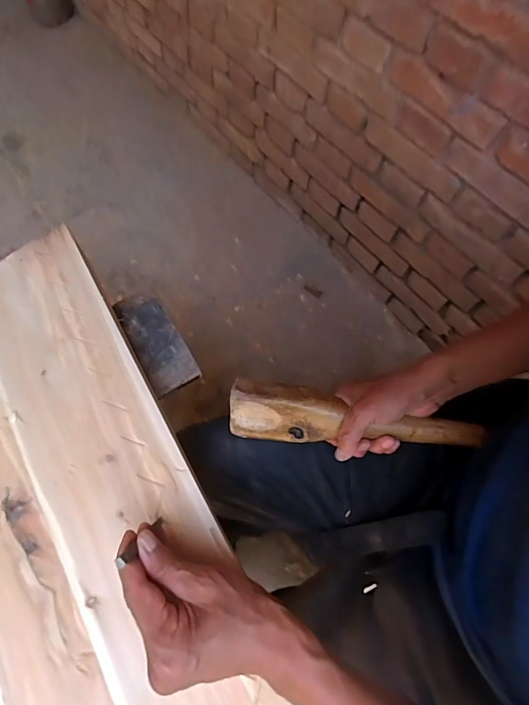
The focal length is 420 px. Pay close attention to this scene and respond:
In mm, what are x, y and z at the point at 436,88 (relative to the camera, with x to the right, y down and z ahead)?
(294, -455, 730)

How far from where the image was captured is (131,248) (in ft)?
4.11

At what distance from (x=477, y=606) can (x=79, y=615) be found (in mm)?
348

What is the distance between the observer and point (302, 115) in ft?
3.50

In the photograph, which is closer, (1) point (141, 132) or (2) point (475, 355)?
(2) point (475, 355)

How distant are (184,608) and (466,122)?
833mm

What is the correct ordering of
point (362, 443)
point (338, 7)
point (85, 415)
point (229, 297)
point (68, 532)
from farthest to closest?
1. point (229, 297)
2. point (338, 7)
3. point (362, 443)
4. point (85, 415)
5. point (68, 532)

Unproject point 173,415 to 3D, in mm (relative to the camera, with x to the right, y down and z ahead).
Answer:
(-222, 153, 1013)

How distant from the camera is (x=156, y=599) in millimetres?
295

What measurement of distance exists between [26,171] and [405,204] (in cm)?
123.5

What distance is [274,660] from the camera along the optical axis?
300mm

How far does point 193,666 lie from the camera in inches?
10.94

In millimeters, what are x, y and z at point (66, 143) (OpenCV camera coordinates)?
(-693, -731, 1424)

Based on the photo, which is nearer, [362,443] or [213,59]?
[362,443]

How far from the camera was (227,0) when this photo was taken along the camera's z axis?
1.04 m

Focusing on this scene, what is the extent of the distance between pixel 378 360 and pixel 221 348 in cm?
42.1

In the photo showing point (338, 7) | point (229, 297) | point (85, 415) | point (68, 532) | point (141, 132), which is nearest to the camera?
point (68, 532)

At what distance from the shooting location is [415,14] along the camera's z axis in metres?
0.70

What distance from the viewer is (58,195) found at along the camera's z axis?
4.419 feet

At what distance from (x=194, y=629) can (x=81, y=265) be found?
15.35 inches

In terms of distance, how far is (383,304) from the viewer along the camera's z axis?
119.4cm

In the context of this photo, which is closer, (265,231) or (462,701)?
(462,701)

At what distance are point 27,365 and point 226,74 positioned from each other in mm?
1138
